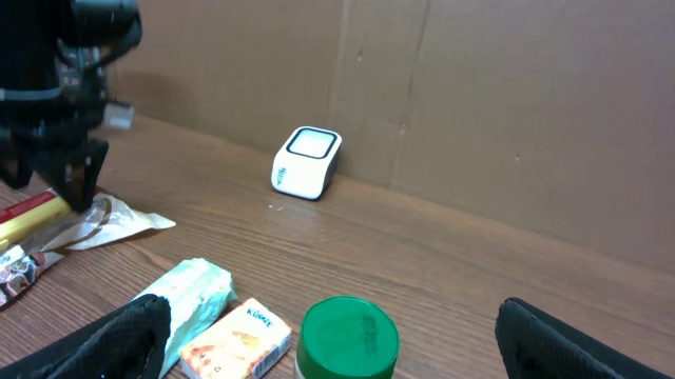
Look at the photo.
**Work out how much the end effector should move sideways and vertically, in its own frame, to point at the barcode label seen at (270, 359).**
Left: 2.1 in / down: 6.6 in.

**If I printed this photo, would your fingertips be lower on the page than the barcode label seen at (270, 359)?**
No.

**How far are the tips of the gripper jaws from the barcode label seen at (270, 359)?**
Approximately 8.4 in.

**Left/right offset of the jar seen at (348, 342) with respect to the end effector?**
Right: 0.3 in.

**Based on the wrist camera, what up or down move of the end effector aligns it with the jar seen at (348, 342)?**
Down: 4.2 in.

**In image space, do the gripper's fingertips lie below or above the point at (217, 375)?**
Above.

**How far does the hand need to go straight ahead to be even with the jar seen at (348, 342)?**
Approximately 3.3 in.

